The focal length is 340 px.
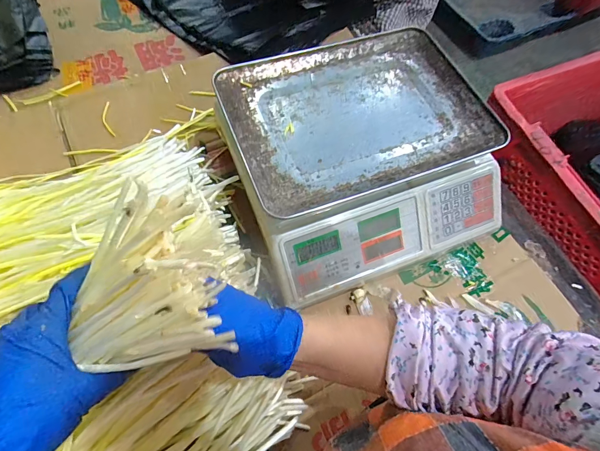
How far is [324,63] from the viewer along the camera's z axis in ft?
1.562

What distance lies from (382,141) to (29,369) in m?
0.405

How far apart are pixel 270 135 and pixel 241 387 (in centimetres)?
29.1

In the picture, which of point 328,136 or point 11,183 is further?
point 11,183

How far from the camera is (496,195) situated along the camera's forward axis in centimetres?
46.3

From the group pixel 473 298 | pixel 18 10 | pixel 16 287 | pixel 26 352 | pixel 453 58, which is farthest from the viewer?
pixel 453 58

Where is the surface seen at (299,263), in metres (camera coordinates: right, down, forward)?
(-0.001, 0.046, 0.406)

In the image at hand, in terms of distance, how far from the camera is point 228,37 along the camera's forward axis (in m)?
0.614

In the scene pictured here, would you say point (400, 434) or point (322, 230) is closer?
point (400, 434)

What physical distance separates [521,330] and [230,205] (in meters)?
0.369

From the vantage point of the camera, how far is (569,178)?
0.490 metres

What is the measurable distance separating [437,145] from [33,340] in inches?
17.46

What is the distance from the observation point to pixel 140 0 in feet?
2.215

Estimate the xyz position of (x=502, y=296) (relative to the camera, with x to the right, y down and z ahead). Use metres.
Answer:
(0.277, 0.097, 0.463)

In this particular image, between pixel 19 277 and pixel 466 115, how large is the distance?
0.556 meters

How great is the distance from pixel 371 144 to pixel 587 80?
0.632 meters

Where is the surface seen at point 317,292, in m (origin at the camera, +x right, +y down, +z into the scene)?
(0.022, 0.084, 0.424)

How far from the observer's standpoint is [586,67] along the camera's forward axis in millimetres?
709

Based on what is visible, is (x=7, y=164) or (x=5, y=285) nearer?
(x=5, y=285)

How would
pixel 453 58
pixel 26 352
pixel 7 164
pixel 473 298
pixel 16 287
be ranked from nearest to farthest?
pixel 26 352, pixel 16 287, pixel 473 298, pixel 7 164, pixel 453 58

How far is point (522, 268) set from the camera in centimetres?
48.4

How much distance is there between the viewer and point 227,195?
0.483 meters

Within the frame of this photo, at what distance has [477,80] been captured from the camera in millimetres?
1840
